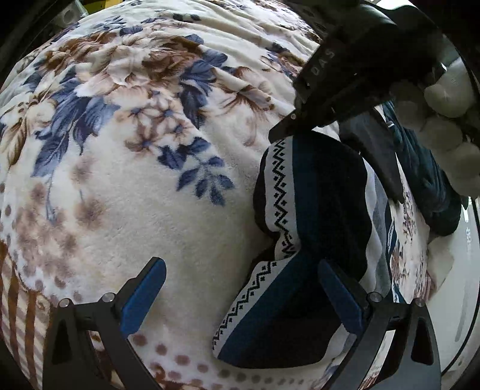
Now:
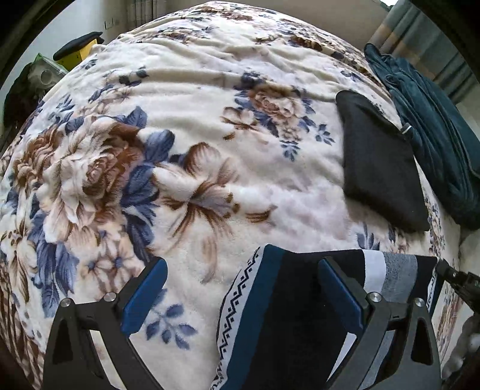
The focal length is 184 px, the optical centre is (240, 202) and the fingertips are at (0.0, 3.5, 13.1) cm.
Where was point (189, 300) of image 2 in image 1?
[231, 156]
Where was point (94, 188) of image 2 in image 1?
[156, 63]
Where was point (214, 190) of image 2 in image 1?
[258, 90]
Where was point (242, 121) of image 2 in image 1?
[273, 67]
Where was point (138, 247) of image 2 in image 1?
[189, 109]
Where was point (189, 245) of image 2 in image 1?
[235, 117]
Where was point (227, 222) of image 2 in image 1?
[264, 113]
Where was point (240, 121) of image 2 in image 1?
[272, 67]
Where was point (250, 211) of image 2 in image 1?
[281, 113]
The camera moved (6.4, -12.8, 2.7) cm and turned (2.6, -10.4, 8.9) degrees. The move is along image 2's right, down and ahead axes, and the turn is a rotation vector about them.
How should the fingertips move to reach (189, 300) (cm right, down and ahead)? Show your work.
Same point in image 1: (231, 156)
Lens distortion: too large to triangulate
Estimated depth ≈ 14.8 cm
Right of the camera ≈ -4.7 cm
Down from the camera ≈ 9.0 cm
From the fingertips = (right, down, depth) - fingertips = (-4.7, 9.0, 14.8) - (0.0, 3.5, 13.1) = (-4.7, 5.5, 1.7) cm
Between the fingers? no
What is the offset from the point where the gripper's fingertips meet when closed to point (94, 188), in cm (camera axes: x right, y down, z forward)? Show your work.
Same point in image 1: (156, 63)
Lens distortion: too large to triangulate
Estimated depth ≈ 15.2 cm
Right of the camera ≈ -15.8 cm
Down from the camera ≈ -1.6 cm
From the fingertips = (right, down, depth) - fingertips = (-15.8, -1.6, 15.2) - (0.0, 3.5, 13.1) = (-15.8, -5.1, 2.1) cm
Between the fingers? no
